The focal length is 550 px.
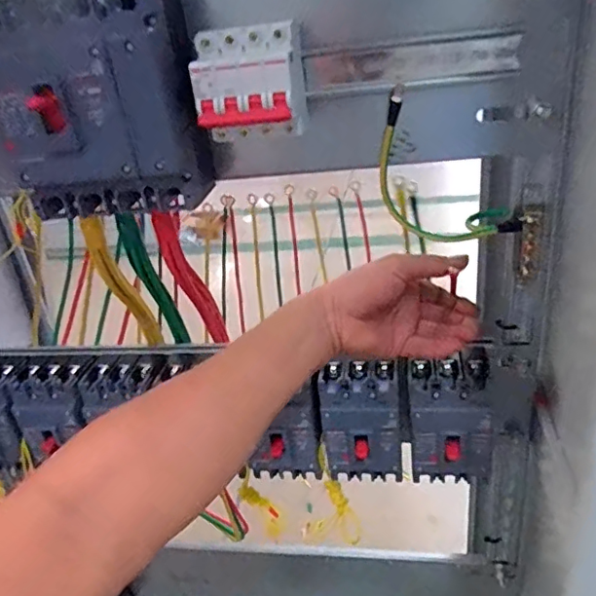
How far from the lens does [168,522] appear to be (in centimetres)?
34.5

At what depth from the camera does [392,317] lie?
1.633 ft

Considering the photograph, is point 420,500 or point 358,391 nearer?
point 358,391

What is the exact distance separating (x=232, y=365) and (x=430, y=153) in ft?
0.789

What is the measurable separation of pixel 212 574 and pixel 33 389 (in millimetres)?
917

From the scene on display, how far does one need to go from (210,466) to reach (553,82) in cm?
37.9

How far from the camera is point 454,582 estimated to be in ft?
3.936

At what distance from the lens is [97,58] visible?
1.260ft

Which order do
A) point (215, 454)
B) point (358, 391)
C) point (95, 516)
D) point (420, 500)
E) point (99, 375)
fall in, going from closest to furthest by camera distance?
point (95, 516) → point (215, 454) → point (358, 391) → point (99, 375) → point (420, 500)

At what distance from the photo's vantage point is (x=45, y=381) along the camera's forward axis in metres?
0.587

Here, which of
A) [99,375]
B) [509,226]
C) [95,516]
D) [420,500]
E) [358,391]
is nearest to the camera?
[95,516]

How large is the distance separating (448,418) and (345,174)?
0.294 metres

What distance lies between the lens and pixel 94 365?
0.591 metres

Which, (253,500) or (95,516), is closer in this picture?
(95,516)

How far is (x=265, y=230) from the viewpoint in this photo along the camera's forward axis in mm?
631

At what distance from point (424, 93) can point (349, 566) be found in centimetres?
116.4

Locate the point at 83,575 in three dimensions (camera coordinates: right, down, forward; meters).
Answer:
(-0.117, 0.151, 0.299)

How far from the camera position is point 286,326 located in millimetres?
442

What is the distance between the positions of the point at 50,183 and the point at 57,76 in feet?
0.277

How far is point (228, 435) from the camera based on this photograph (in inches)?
14.84

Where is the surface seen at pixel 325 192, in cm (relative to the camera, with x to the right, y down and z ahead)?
(3.2, -12.2, 63.2)

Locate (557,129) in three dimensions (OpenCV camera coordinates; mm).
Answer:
(206, -134, 436)

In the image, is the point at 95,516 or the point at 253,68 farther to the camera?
the point at 253,68
